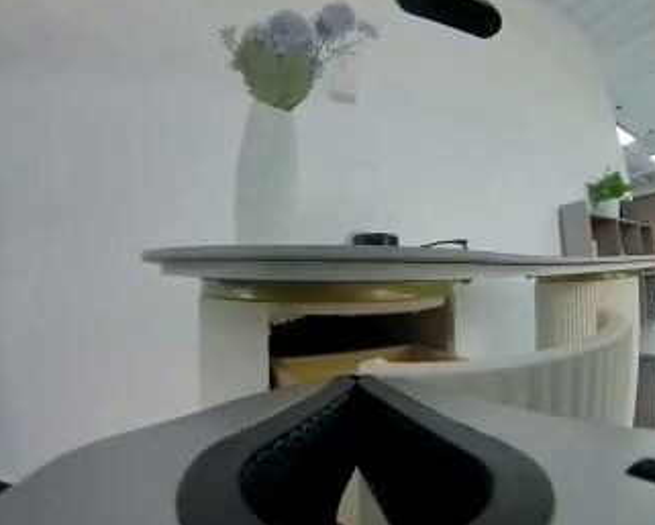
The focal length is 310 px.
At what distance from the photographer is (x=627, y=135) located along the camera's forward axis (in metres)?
2.342

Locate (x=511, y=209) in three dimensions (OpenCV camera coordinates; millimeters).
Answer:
(721, -196, 1069)

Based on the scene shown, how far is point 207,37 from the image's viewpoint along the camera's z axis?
2.593 ft

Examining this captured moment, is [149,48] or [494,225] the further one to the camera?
[494,225]

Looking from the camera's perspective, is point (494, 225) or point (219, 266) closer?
point (219, 266)

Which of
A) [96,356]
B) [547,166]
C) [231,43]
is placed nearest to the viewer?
[231,43]

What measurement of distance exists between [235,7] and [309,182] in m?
0.684

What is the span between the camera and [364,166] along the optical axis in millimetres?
907

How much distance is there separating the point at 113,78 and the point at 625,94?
4.398 m

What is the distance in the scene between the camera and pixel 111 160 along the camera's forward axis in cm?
71.4

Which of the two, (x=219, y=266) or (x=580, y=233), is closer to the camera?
(x=219, y=266)

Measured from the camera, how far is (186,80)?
2.538 ft

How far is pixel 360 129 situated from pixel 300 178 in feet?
0.864

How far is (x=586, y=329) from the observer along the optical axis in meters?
0.607

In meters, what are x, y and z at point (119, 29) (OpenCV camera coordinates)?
(-0.683, -0.707, 0.714)

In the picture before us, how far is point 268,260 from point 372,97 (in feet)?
2.968

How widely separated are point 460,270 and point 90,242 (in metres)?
0.849

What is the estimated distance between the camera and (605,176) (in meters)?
1.209

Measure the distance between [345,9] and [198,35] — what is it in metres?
0.773

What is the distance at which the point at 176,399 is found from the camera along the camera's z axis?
29.08 inches

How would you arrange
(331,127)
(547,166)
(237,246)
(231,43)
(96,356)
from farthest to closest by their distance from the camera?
(547,166), (331,127), (96,356), (231,43), (237,246)

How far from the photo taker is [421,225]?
949mm

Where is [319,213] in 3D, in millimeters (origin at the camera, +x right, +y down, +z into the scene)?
(-24, -138, 862)
